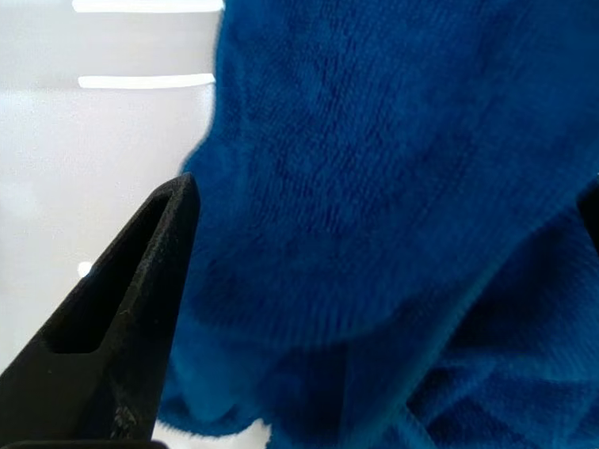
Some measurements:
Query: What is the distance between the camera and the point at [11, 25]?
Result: roughly 190 mm
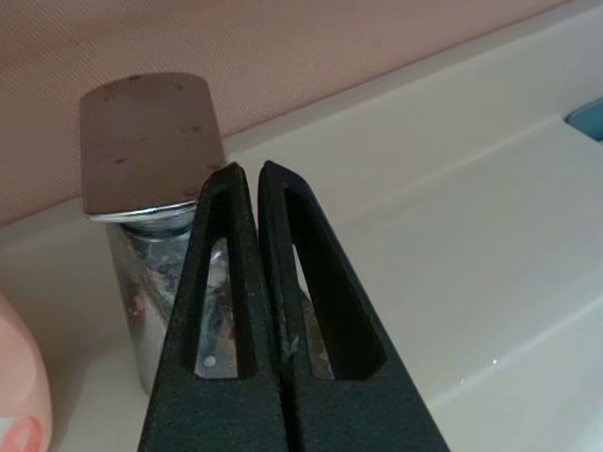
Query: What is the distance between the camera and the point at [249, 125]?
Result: roughly 332 mm
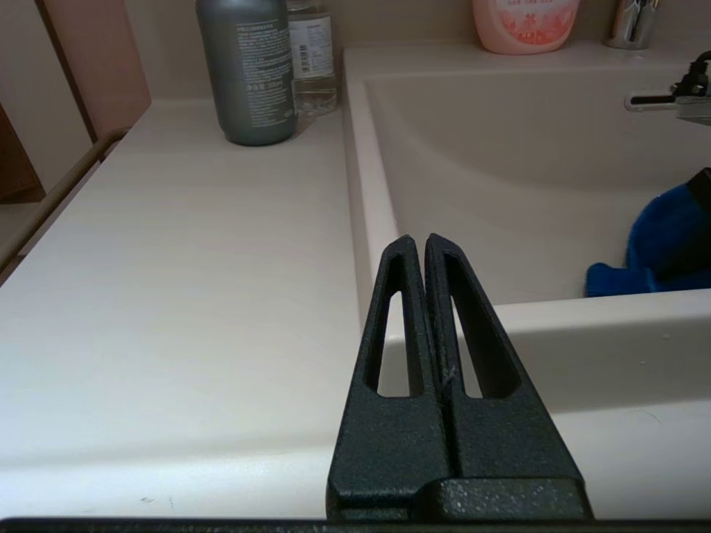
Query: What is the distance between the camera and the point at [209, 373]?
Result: roughly 256 mm
